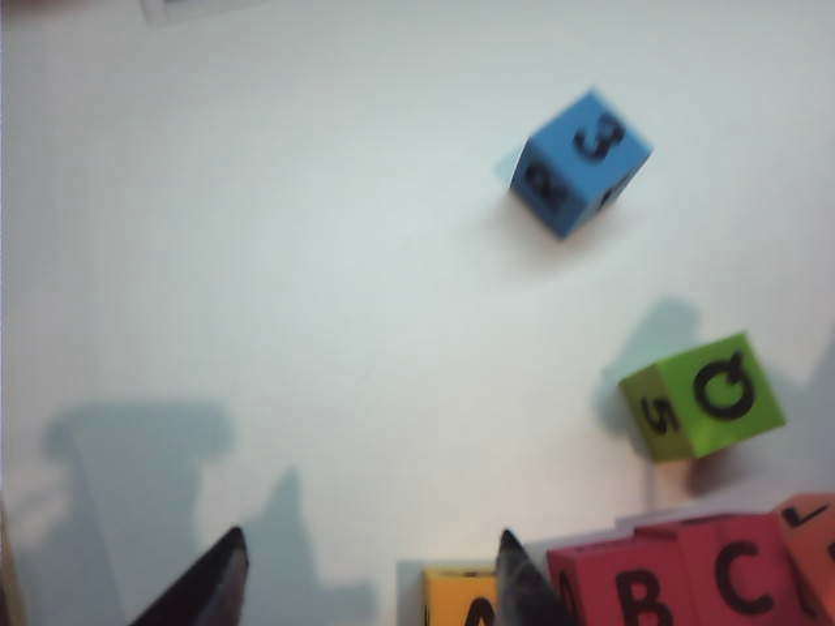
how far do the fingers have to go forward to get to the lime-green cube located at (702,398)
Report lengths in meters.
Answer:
0.175 meters
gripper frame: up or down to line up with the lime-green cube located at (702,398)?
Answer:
down
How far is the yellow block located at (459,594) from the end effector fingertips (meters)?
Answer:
0.190 meters
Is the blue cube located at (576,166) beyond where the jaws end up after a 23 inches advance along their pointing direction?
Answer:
no
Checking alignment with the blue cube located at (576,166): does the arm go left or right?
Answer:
right
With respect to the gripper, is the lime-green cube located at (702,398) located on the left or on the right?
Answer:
right
